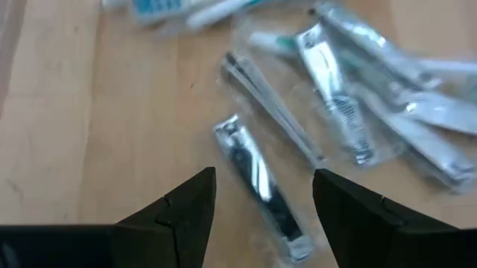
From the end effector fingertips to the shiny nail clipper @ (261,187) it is 10 mm.
